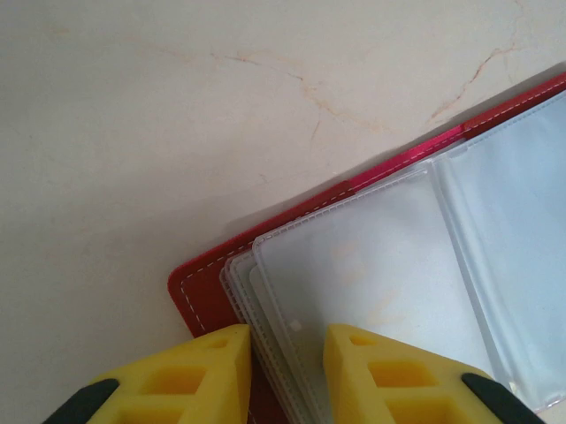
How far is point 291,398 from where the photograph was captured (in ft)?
0.321

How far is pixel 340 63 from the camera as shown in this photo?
0.103 metres

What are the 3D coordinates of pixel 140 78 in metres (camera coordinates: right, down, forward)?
(-0.037, -0.034, 0.088)

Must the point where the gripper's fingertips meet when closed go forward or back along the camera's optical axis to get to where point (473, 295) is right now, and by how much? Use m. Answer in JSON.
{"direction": "forward", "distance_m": 0.019}

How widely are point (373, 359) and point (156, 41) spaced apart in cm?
9.2

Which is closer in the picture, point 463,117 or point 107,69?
point 107,69

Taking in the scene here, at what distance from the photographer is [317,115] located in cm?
10.1

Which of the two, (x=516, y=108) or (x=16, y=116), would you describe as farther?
(x=516, y=108)

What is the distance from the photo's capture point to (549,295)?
12.1 centimetres

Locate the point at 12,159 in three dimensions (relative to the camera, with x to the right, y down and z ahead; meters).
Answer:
(-0.064, -0.012, 0.081)

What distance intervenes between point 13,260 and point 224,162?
0.056 metres

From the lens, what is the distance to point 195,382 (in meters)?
0.070

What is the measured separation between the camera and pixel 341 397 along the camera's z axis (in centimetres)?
7.2

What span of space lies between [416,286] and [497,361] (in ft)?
0.139

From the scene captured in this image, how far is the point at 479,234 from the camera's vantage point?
0.113 m

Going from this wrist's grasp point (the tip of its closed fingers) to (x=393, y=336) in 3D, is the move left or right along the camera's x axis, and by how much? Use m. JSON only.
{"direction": "right", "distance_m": 0.032}

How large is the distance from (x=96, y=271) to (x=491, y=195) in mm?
121

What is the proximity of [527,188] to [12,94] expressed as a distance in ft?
0.504

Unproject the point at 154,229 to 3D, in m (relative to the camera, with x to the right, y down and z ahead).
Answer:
(-0.033, 0.005, 0.090)

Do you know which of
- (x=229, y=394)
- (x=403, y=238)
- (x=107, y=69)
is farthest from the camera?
(x=403, y=238)

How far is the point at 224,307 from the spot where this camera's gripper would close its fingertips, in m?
0.020

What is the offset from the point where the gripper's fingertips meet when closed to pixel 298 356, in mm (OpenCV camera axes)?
(3, 6, 5)

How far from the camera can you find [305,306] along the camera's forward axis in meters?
0.098

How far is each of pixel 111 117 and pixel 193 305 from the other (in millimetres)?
52

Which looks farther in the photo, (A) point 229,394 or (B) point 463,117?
(B) point 463,117

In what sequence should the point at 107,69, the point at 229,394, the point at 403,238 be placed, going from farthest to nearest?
the point at 403,238
the point at 107,69
the point at 229,394

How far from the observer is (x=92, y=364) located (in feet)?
0.284
